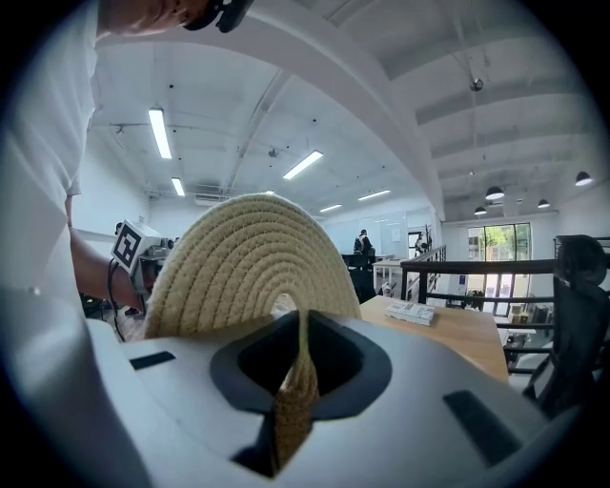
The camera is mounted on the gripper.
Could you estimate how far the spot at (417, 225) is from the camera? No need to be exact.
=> 171 inches
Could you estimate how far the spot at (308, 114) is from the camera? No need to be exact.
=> 86 inches
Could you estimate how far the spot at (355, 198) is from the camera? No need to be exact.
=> 233 inches
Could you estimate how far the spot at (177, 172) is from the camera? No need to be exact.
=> 120 inches
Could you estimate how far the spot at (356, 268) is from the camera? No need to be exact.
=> 59 inches
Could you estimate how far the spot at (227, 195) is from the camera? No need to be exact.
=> 191 inches
